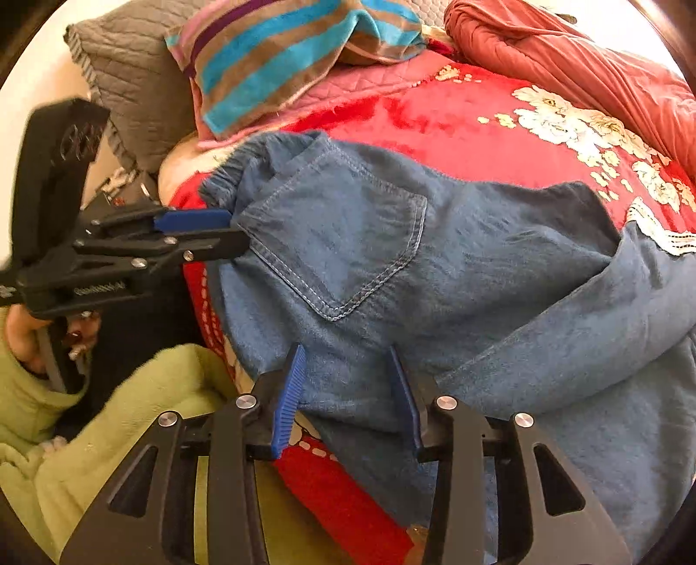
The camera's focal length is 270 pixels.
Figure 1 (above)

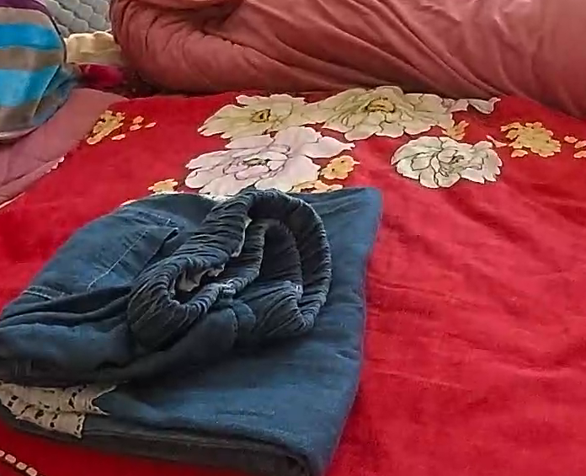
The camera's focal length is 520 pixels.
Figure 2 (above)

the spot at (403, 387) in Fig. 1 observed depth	0.09m
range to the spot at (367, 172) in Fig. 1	0.18m
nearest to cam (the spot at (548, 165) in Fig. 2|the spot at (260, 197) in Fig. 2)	The spot at (260, 197) in Fig. 2
